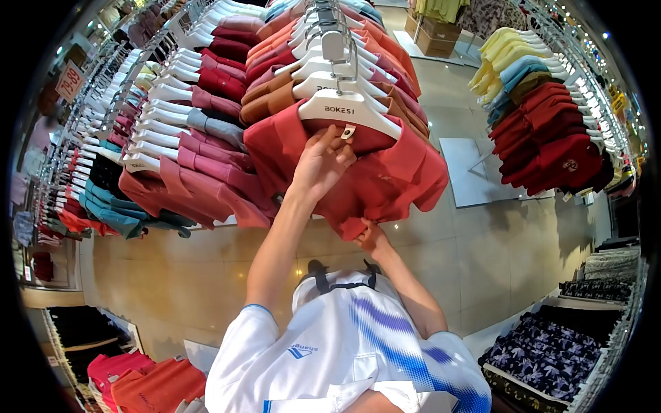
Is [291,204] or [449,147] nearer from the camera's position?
[291,204]

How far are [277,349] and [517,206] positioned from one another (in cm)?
257.2

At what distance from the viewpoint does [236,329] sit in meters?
0.261

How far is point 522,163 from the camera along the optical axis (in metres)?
0.766

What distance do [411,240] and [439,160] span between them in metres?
1.590

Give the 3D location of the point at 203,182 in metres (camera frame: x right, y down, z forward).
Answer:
(-0.237, -0.051, 0.327)

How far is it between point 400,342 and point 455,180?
1.718 meters

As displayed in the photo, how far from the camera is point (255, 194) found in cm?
47.0

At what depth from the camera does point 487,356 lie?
2.784 feet

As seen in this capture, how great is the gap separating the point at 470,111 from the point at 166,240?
337.0 centimetres

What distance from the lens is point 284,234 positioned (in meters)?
0.350

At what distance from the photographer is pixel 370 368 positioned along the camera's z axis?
21.4 cm

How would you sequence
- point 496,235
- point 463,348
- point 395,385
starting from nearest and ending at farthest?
point 395,385 → point 463,348 → point 496,235

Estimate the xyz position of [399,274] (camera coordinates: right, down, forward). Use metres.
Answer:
(0.154, 0.151, 0.469)

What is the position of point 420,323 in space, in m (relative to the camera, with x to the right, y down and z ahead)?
(0.198, 0.259, 0.407)

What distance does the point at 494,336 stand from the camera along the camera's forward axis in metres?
1.289

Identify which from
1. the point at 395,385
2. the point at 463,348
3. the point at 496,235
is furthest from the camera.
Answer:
the point at 496,235

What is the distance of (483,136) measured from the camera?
1.794m

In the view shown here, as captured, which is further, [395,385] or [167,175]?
[167,175]

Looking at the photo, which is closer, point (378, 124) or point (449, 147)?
point (378, 124)

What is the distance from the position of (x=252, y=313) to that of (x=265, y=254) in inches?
4.24

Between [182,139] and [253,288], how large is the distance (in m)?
0.315

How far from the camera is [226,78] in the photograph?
37.7 centimetres
